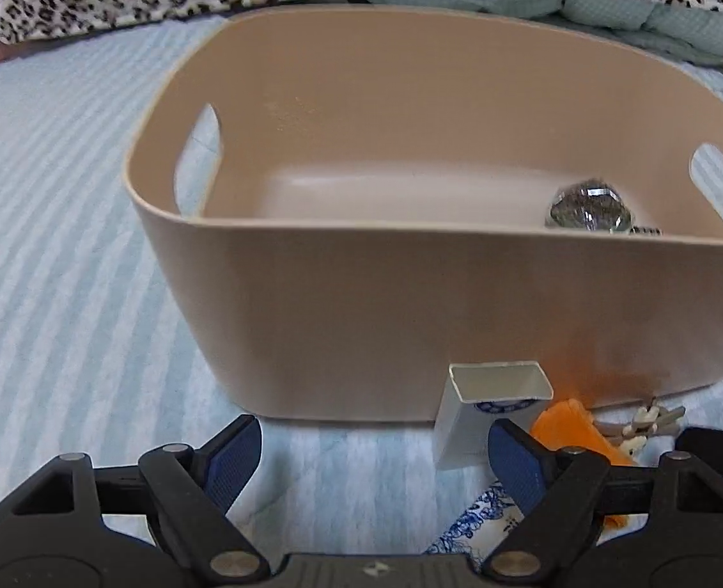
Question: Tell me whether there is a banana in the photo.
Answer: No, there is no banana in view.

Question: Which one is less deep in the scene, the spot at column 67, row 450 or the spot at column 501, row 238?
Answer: The spot at column 501, row 238

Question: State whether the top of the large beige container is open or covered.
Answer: Open, with no lid

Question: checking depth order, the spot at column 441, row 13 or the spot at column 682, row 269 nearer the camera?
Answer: The spot at column 682, row 269

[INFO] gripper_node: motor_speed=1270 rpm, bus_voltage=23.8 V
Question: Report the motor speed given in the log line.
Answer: The motor speed is 1270 rpm.

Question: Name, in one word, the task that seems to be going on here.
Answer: Tidying

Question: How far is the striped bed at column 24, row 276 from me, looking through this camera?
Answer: 9 inches

